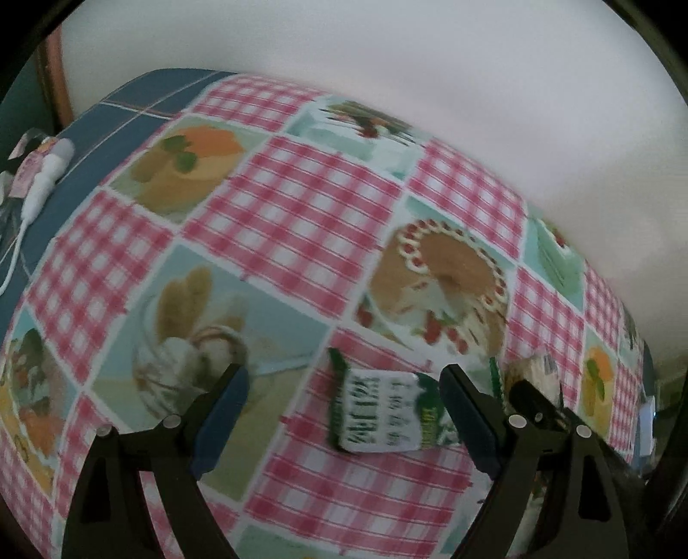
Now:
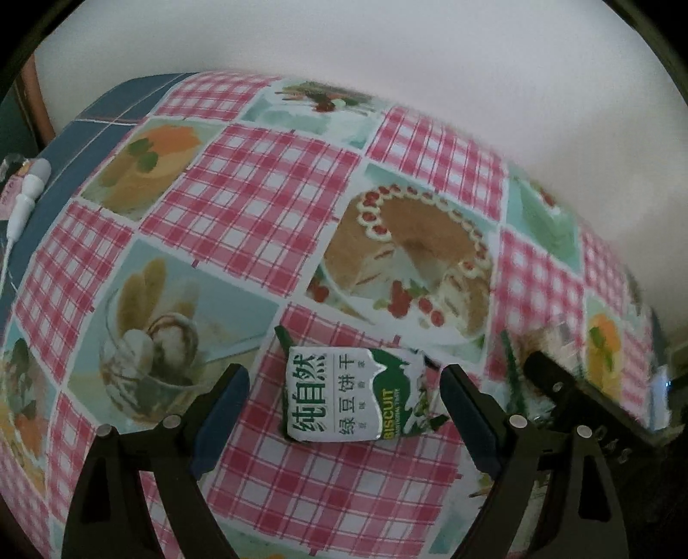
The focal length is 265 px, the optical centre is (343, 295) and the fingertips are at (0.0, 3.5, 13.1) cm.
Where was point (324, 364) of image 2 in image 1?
[378, 385]
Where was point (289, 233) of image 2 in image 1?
[335, 257]
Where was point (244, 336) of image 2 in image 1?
[293, 354]
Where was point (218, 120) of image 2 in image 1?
[261, 128]
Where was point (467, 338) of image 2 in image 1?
[484, 364]
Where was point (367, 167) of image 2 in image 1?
[407, 199]
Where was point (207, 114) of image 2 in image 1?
[248, 120]
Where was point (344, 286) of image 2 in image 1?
[386, 313]
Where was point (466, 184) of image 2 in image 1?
[492, 222]
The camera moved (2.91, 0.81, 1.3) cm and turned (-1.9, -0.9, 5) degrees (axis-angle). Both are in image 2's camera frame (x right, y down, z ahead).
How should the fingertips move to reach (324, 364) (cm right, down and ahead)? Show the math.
Match in image 1: (378, 385)
Lens distortion: small
Without the rotation = (378, 385) rotated by (1.9, 0.9, -5) degrees = (389, 372)
Parallax in x = 389 − 324 = 65 px
Pixels from centre = 389 − 343 = 46 px
Depth = (focal length × move right − pixels from centre × move ahead) / parallax = (265 × 2.91 − 46 × 1.3) / 65 = (771.15 − 59.8) / 65 = 711.35 / 65 = 10.9 cm
Right of the camera = (x − centre x) × depth / focal length = (324 − 343) × 10.9 / 265 = -0.8 cm
Down from the camera = (y − centre y) × depth / focal length = (364 − 295) × 10.9 / 265 = 2.8 cm
From the fingertips = (right, down, depth) − fingertips = (-0.8, 2.8, 10.9) − (0.0, 3.5, 13.1) = (-0.8, -0.7, -2.2) cm
Between the fingers? maybe
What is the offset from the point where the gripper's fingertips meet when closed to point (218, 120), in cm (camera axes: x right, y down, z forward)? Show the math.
Match in image 1: (261, 128)
Lens distortion: too large to triangulate
Depth ≈ 18.1 cm
Right of the camera ≈ -11.3 cm
Down from the camera ≈ -15.8 cm
From the fingertips = (right, down, depth) − fingertips = (-11.3, -15.8, 18.1) − (0.0, 3.5, 13.1) = (-11.3, -19.3, 5.0) cm
Between the fingers? no
